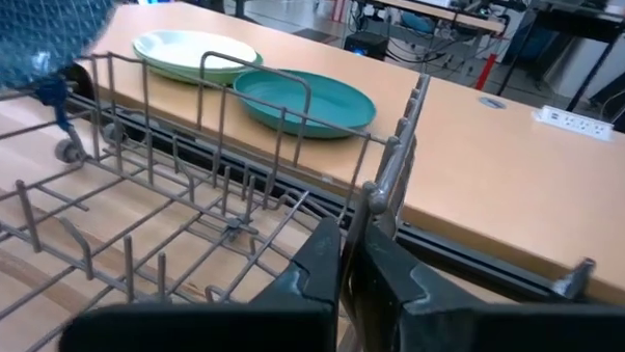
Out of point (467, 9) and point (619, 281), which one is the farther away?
Point (467, 9)
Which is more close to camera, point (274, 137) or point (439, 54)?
Point (274, 137)
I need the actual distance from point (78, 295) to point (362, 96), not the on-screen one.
53.9 centimetres
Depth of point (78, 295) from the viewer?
25.1 centimetres
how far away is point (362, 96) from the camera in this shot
64.7 centimetres
